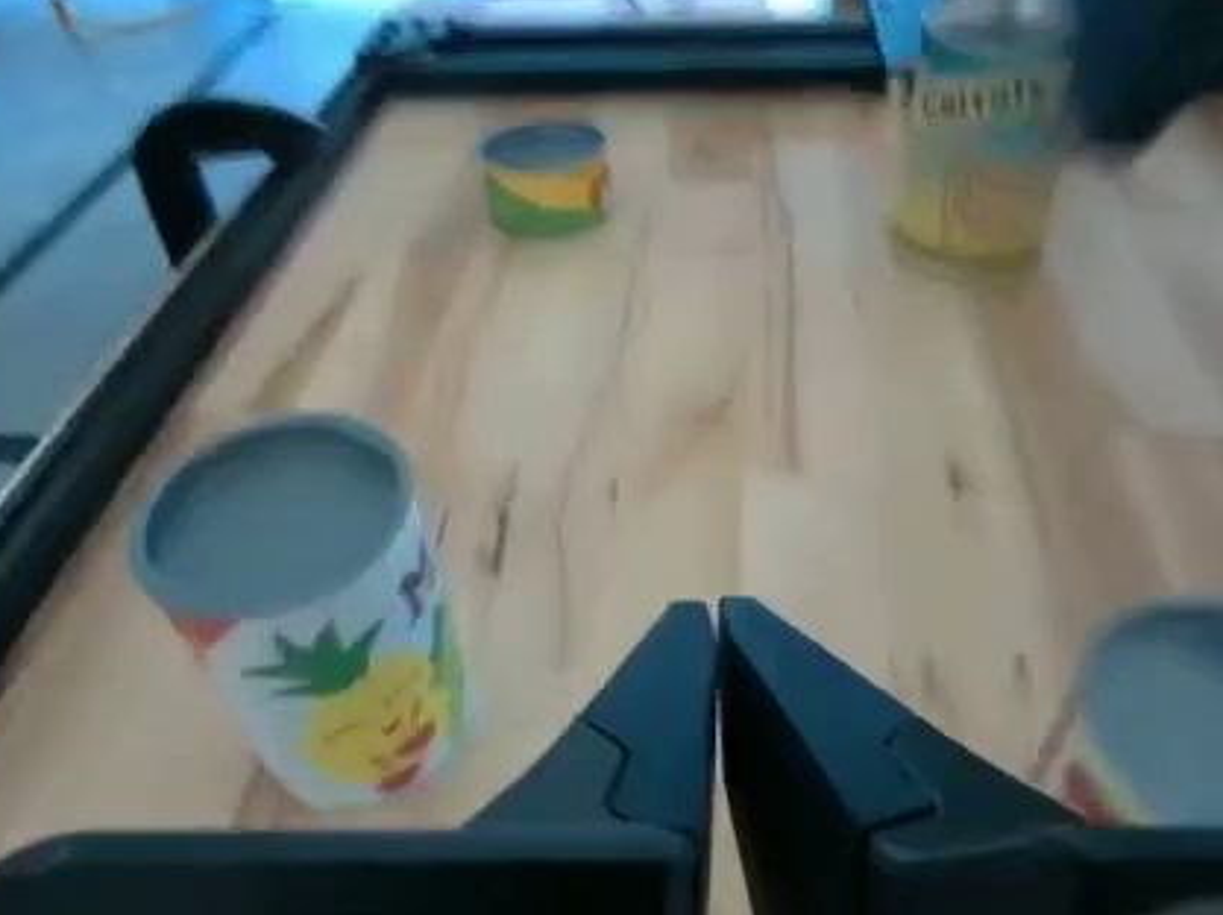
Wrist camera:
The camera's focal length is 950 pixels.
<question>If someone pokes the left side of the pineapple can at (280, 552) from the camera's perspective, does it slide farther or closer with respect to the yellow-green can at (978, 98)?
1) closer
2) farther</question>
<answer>1)</answer>
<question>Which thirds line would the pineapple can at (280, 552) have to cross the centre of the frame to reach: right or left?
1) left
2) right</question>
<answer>2)</answer>
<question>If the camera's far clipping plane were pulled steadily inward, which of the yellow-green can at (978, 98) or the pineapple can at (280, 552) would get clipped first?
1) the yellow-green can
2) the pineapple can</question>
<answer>1)</answer>
